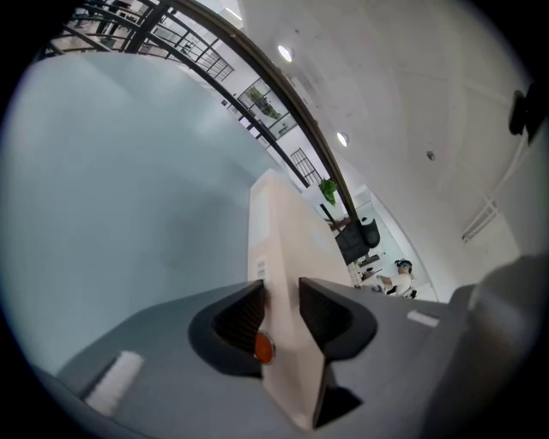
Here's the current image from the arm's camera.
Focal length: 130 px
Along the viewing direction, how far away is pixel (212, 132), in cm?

approximately 22 centimeters

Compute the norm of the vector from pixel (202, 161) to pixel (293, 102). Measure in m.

approximately 0.56 meters

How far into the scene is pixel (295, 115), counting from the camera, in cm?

approximately 51 centimeters

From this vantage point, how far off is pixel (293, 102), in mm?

approximately 460 millimeters

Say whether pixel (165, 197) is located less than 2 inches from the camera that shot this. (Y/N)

N

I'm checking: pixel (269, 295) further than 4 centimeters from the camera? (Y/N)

Y

